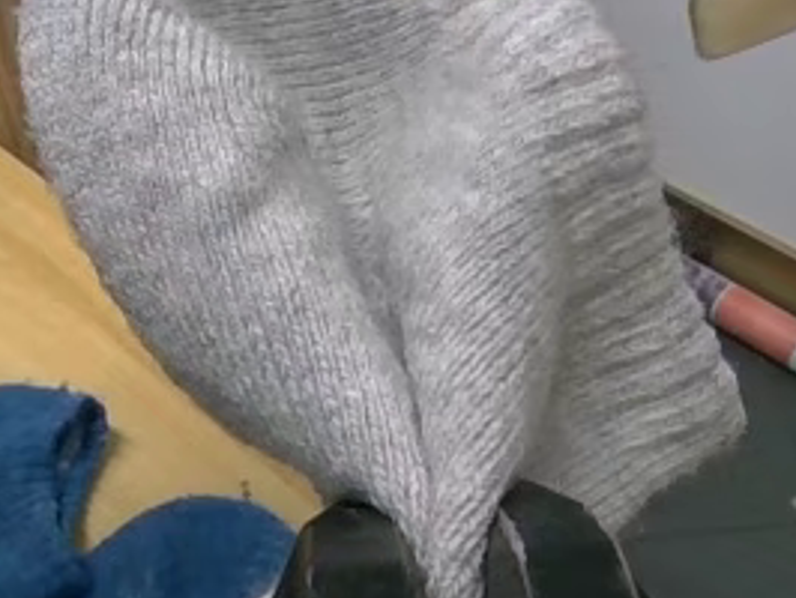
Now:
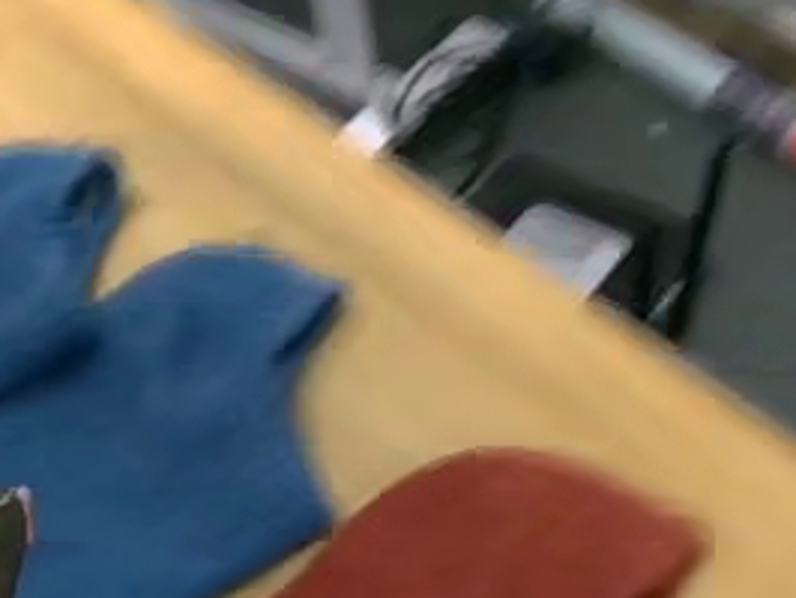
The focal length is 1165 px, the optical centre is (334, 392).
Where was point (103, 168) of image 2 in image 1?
[85, 412]
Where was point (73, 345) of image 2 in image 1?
[61, 596]
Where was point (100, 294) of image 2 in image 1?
[87, 545]
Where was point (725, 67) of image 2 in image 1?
hidden
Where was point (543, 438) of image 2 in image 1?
out of view
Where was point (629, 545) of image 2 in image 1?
out of view
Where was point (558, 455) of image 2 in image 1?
out of view
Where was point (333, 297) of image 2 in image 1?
hidden
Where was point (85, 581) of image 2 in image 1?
out of view
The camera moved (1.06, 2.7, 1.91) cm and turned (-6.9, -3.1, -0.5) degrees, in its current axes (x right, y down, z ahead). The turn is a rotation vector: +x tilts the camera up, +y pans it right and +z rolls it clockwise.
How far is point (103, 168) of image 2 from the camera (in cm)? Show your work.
Match in image 1: (85, 412)
Lens distortion: small
Corrected for the turn = (85, 412) rotated by (6.9, 3.1, 0.5) degrees = (150, 270)
Disparity in y = 270 - 168 = 102 px
Pixels from centre = 270 - 392 = -122 px
Depth = (focal length * move down - pixels from centre * move ahead) / disparity = (1165 * 2.7 - (-122) * 1.91) / 102 = (3145.5 - (-233.02)) / 102 = 3378.52 / 102 = 33.1 cm
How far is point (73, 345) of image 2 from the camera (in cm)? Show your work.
Match in image 1: (61, 596)
Lens distortion: small
Corrected for the turn = (61, 596) rotated by (6.9, 3.1, 0.5) degrees = (129, 450)
Disparity in y = 450 - 345 = 105 px
Pixels from centre = 450 - 392 = 58 px
Depth = (focal length * move down - pixels from centre * move ahead) / disparity = (1165 * 2.7 - 58 * 1.91) / 105 = (3145.5 - 110.78) / 105 = 3034.72 / 105 = 28.9 cm
